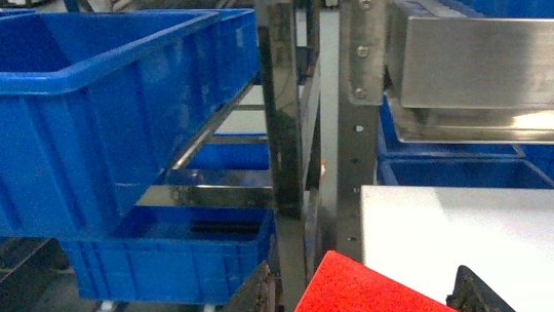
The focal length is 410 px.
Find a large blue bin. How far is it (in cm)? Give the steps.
Pixel: (230, 245)
Opposite edges: (65, 252), (265, 257)
Size in pixels = sqrt((265 - 65)^2 + (257 - 252)^2) = 200 px
Real size: about 40.7 cm
Distance = focal length * real size / size in pixels = 410 * 40.7 / 200 = 83.4 cm
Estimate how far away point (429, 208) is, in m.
0.418
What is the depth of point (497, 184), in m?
0.948
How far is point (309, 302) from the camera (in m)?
0.075
